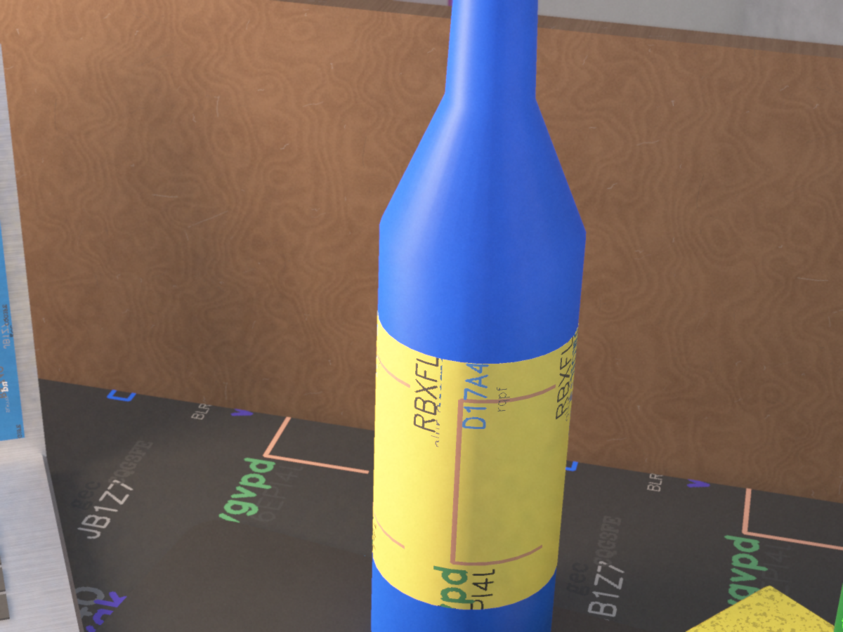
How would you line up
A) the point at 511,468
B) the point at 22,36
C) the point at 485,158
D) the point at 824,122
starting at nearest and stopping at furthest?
the point at 485,158, the point at 511,468, the point at 824,122, the point at 22,36

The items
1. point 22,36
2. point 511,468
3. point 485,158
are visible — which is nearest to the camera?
point 485,158

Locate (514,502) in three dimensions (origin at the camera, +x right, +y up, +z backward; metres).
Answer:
(0.035, -0.070, -0.591)

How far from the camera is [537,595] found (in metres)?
0.62

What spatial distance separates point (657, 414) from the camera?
79.7cm

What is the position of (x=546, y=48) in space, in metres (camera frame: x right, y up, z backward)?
(0.058, 0.124, -0.724)

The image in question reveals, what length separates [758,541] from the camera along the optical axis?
730mm

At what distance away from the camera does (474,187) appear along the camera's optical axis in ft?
1.77

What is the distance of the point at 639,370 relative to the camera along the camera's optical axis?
78.8 cm

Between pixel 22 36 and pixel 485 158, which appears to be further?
pixel 22 36

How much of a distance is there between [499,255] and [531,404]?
6.3cm

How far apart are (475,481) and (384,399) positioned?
46 millimetres

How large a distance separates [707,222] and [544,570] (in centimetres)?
20.9

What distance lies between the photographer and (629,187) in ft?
2.44

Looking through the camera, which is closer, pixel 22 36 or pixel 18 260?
pixel 18 260

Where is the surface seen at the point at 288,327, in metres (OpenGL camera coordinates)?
(-0.070, -0.006, -0.825)

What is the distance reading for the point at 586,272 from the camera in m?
0.77

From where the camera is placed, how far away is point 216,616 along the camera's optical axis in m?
0.66

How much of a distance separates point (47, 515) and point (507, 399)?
0.819ft

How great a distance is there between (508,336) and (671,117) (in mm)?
214

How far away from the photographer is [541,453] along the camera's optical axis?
588 millimetres

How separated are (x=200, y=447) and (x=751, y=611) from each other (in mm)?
293
